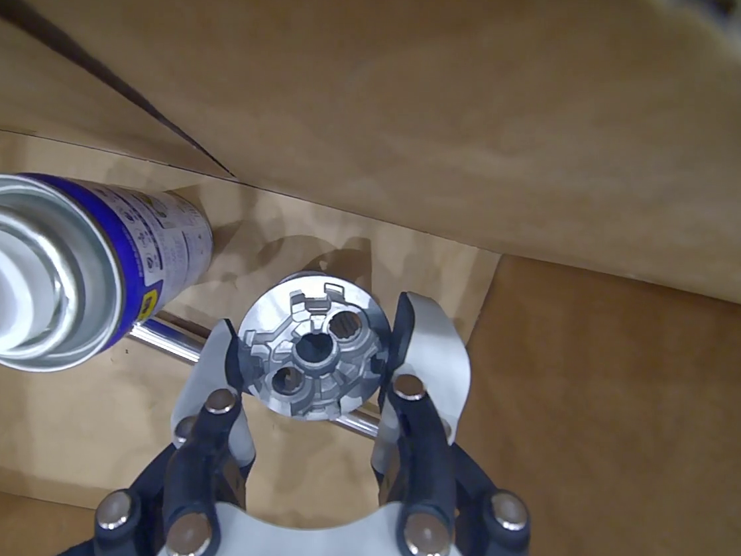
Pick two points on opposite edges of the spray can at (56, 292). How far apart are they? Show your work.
True span ≈ 4.4 cm
Endpoints: (47, 371), (69, 180)
Span in the image = √((69 − 47)² + (371 − 180)²) = 192 px
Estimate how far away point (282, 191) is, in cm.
14.0
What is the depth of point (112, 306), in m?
0.07
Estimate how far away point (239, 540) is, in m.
0.06
